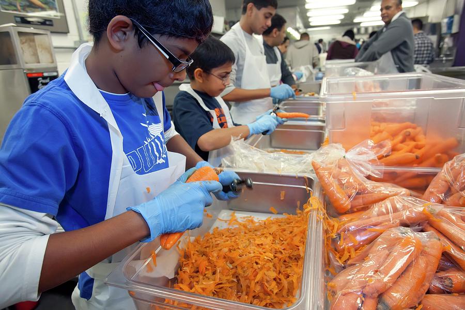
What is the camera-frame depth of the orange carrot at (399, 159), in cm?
139.2
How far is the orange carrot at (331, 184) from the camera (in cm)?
109.0
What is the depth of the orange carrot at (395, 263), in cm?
69.5
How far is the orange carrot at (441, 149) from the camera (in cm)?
137.8
